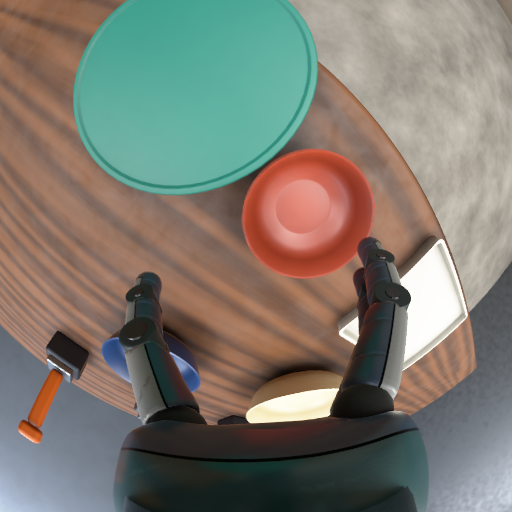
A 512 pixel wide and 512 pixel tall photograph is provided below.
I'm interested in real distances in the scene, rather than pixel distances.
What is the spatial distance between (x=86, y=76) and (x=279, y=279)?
27.2cm

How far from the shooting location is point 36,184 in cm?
16.9

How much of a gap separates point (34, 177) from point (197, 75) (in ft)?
0.82

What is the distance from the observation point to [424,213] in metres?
0.20

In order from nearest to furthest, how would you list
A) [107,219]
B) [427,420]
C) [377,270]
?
1. [377,270]
2. [107,219]
3. [427,420]

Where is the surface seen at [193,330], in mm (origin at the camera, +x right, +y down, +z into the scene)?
(-86, 102, 283)

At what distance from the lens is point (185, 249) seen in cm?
22.2

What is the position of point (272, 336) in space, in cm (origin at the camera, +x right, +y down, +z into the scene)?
(2.3, 11.1, 29.1)

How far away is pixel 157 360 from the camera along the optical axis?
0.206ft

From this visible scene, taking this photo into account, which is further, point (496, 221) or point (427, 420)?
point (427, 420)

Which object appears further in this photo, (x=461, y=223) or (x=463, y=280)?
(x=463, y=280)

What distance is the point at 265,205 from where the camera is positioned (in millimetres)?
190

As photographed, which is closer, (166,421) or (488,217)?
(166,421)

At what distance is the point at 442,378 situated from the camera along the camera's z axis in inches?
19.10

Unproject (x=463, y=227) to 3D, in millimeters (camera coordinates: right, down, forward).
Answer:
(1558, -214, 1128)

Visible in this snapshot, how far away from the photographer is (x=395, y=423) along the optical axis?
0.03 m

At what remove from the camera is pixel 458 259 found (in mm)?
1267

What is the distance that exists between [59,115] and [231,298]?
0.30 m

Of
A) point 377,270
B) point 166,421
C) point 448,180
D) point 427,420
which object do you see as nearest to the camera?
point 166,421

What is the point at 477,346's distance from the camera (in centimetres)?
134.9

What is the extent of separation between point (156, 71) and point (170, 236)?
0.15 metres

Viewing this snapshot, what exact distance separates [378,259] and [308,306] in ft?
0.61

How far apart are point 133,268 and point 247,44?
24.6 cm
